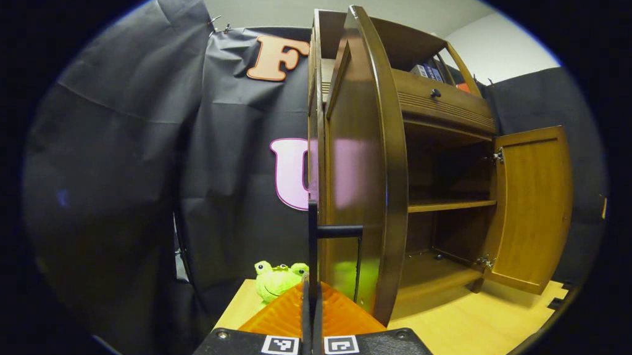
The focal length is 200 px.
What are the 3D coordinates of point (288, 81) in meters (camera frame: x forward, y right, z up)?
(0.750, -0.114, 0.470)

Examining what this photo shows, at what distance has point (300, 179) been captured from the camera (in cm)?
74.0

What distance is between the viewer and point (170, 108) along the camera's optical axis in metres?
0.402

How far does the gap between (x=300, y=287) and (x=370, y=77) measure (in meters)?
0.205

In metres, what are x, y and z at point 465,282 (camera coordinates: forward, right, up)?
(0.381, 0.454, -0.341)

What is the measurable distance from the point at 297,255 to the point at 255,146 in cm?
50.0

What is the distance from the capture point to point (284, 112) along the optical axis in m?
0.737

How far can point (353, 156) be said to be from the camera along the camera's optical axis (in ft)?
0.720

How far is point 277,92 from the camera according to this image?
72.8cm

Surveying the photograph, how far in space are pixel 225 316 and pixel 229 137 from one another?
65.1 cm

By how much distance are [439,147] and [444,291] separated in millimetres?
533

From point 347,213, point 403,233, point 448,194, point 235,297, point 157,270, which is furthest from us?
point 448,194

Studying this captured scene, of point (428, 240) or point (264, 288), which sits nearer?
point (264, 288)

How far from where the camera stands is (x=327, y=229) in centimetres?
12.2

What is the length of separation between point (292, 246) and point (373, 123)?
0.675 meters

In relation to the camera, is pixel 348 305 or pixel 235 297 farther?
pixel 235 297

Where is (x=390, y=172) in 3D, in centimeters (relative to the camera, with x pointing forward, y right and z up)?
(13.9, 5.5, 0.5)

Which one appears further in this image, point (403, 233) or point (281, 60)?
point (281, 60)

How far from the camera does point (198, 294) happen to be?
47.8 cm

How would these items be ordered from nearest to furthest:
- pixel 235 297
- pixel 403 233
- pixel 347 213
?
pixel 403 233 → pixel 347 213 → pixel 235 297

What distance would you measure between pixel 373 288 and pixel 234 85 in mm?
814

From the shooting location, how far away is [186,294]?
1.435 ft

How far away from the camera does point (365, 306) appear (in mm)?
140
